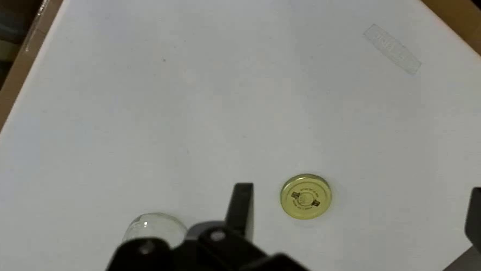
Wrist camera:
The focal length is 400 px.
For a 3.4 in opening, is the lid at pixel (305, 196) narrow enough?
Yes.
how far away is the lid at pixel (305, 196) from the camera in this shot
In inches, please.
20.6
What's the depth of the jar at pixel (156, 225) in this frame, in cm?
51.5
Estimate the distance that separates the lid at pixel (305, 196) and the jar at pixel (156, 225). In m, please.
0.197
